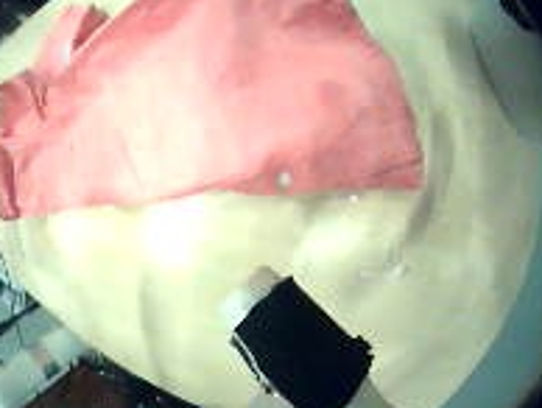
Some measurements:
How distant is the spot at (241, 146) from the spot at (191, 255), in mm? Leave out the unit. Answer: 131
What's the depth of the spot at (163, 359) in this frame, in mm? Leave out the unit. Answer: 255
is the spot at (241, 146) nearer to camera compared to the spot at (210, 314) Answer: yes
How far from the camera would you say the spot at (191, 255) is, in mm? Leave out the unit. Answer: 216
Which of the spot at (152, 350) and the spot at (269, 68) is the camera farther from? Answer: spot at (152, 350)
